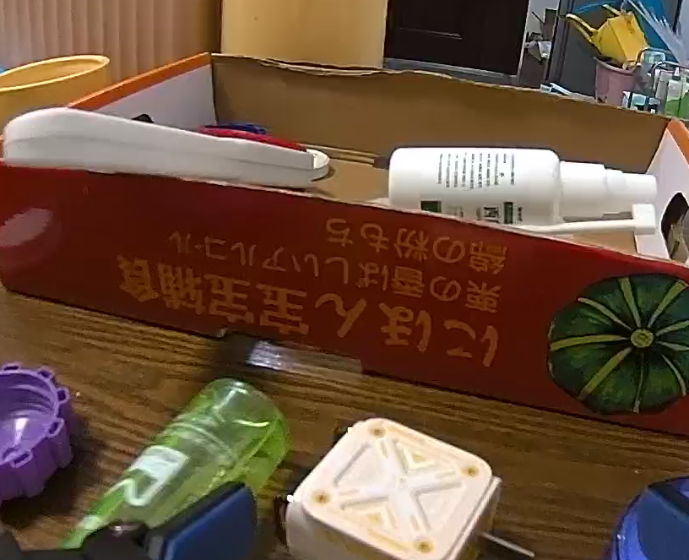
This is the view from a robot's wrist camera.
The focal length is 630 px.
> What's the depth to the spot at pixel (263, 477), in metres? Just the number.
0.165
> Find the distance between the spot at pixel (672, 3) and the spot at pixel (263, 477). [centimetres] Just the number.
303.2
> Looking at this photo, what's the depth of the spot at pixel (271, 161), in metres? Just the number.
0.305
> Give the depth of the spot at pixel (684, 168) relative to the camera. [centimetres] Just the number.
29.7
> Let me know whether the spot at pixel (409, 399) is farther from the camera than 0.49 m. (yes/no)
no
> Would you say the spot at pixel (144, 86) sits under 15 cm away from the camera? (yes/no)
no
